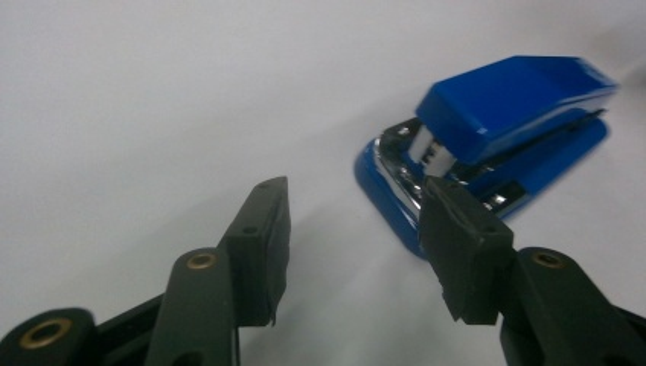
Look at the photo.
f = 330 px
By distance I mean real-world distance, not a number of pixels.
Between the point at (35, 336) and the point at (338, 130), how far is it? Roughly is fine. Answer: approx. 124 mm
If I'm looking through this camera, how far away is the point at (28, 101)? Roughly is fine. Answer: approx. 136 mm
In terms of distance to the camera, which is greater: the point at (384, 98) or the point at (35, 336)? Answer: the point at (384, 98)
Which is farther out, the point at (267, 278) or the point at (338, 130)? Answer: the point at (338, 130)
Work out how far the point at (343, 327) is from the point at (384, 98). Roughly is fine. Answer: approx. 113 mm
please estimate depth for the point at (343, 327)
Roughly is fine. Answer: approx. 108 mm
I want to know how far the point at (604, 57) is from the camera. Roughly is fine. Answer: approx. 226 mm
